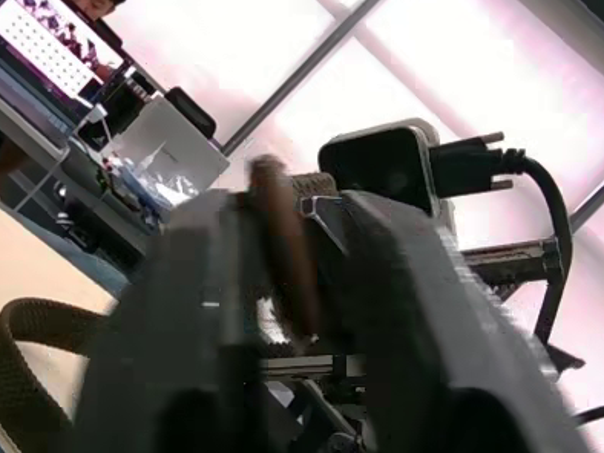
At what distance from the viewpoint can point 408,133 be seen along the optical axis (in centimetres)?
22.7

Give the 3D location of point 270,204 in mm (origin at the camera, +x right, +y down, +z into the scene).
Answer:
(-5, -3, 94)

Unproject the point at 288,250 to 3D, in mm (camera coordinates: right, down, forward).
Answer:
(-2, 4, 92)

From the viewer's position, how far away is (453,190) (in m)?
0.234

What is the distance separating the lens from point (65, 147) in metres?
1.217

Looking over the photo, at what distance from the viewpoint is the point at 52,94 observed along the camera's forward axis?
4.387 ft

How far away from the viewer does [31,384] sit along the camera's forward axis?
32.7cm

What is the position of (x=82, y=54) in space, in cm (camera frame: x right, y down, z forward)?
(-51.0, -40.0, 134.1)

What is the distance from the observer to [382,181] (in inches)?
9.15

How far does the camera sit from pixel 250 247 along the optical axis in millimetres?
83

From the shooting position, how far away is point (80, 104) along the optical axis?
1368 millimetres

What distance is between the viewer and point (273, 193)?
95 millimetres

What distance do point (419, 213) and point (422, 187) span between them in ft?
0.463
